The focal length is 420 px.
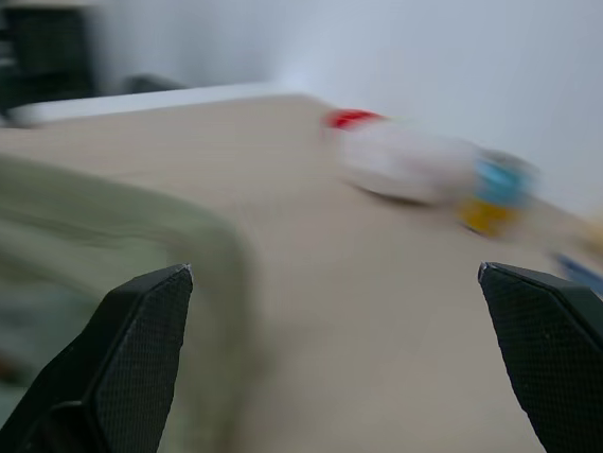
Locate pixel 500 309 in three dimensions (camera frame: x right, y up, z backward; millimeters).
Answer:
(45, -19, -94)

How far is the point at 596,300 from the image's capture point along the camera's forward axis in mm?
74

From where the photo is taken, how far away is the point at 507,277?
91 mm

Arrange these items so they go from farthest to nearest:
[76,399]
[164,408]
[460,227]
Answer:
[460,227] → [164,408] → [76,399]

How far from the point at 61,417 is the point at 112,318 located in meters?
0.02

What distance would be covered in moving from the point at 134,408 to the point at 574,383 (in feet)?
0.24

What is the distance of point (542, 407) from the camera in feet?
0.25

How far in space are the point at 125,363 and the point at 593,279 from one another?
0.49 m

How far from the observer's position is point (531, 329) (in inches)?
3.19

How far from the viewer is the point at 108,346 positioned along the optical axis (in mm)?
64

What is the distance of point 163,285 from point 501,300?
73mm

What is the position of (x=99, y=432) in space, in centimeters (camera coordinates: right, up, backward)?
(-2.9, -2.9, -5.8)

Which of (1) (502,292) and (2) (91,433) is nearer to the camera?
(2) (91,433)

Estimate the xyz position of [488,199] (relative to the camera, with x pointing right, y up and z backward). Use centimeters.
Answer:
(21.6, 3.1, -48.6)

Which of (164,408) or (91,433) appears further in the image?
(164,408)

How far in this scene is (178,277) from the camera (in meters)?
0.09

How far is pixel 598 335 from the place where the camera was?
0.07m

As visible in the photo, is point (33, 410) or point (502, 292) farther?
point (502, 292)

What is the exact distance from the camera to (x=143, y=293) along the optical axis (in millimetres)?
77

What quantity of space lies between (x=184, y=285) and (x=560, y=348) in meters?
0.08

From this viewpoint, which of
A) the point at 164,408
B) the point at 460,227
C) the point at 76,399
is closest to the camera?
the point at 76,399

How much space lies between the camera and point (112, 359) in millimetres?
62
